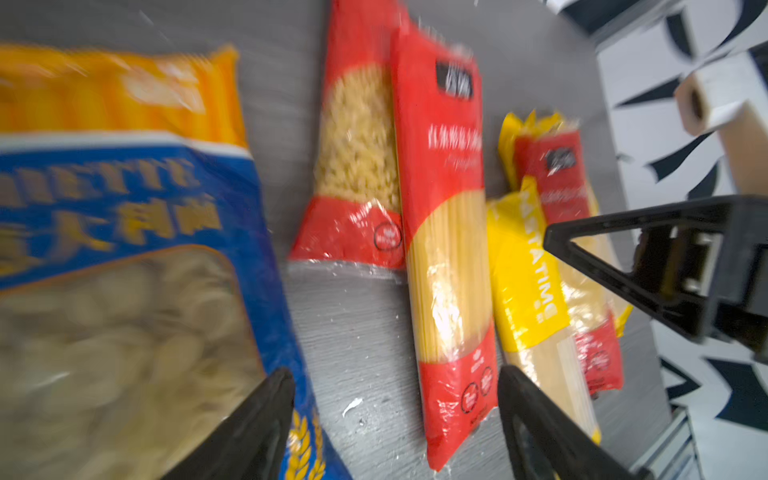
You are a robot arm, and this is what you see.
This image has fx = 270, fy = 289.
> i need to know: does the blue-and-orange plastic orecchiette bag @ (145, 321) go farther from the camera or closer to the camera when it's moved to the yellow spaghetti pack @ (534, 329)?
farther
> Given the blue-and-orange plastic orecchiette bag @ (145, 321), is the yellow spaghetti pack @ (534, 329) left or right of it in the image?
right
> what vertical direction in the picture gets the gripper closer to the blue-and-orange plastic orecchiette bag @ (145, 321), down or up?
up
